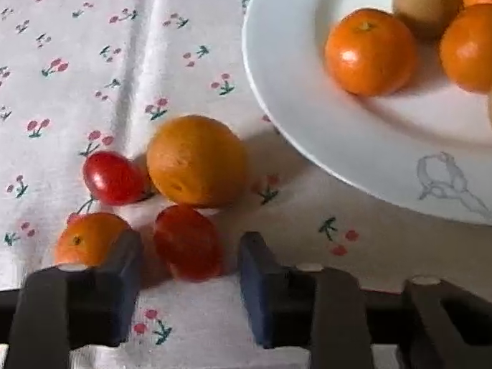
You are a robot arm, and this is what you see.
Question: For the red cherry tomato at pixel (188,243), is its width over 3.4 centimetres? Answer in JSON.
Answer: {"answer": false}

Question: Let me check the distance from the small orange at pixel (483,42) to the white plate at pixel (423,149). [centimetres] Answer in JSON.
Answer: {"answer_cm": 4.1}

Question: What depth would a depth sensor at the camera report for the white plate at pixel (423,149)? [centimetres] Answer in JSON.
Answer: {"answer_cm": 16.1}

